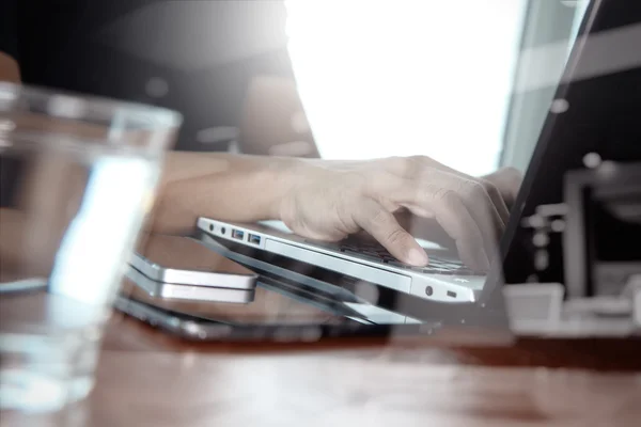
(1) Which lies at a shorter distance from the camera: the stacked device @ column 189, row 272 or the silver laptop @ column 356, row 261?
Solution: stacked device
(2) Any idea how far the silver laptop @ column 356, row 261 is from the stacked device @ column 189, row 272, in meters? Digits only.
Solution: 0.150
